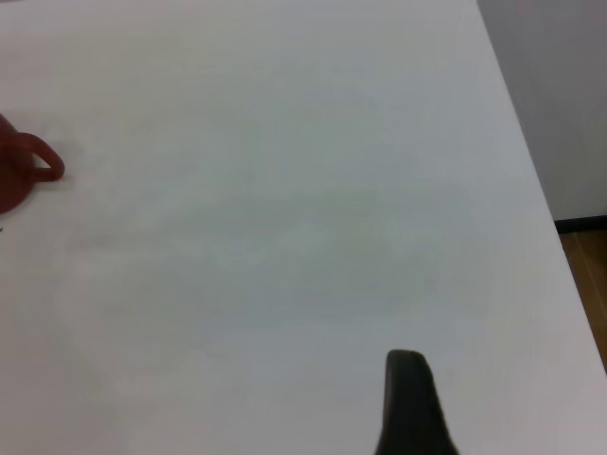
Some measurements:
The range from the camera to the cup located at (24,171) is 55 centimetres.
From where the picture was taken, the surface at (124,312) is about 51 centimetres away.
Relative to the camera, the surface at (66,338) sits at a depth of 50 centimetres.
